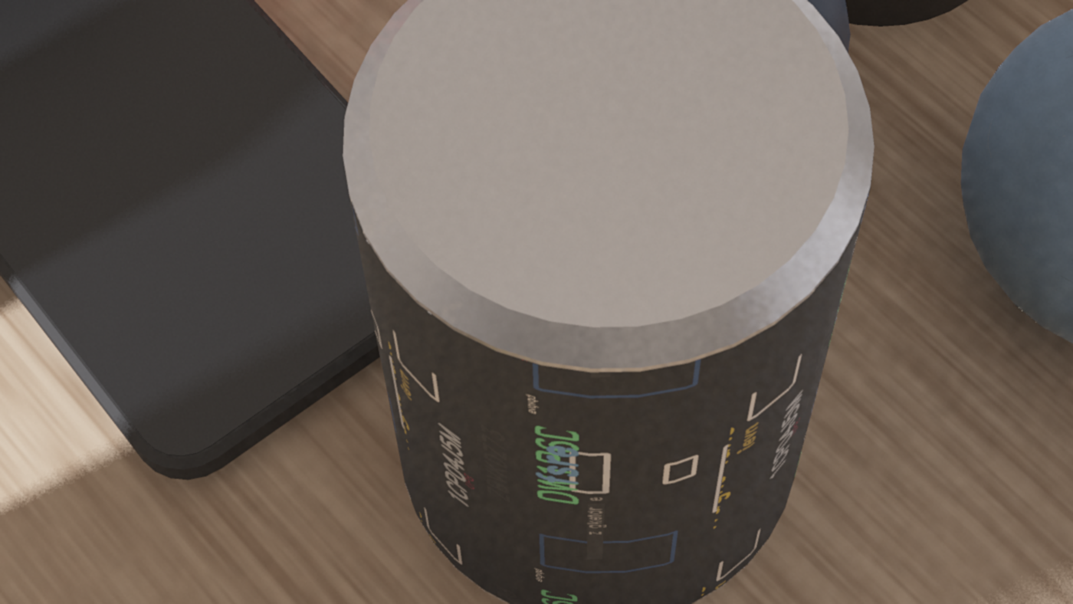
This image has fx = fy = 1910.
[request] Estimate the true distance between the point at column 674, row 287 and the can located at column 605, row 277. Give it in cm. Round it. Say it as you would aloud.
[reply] One centimetre
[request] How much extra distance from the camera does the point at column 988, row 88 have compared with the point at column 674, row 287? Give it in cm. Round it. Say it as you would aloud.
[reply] Ten centimetres
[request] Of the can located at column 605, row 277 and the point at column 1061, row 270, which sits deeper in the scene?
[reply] The point at column 1061, row 270
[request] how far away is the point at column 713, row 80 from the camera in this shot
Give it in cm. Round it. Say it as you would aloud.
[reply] Twenty-seven centimetres
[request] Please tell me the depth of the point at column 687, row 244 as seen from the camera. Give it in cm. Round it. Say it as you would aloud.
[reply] Twenty-five centimetres
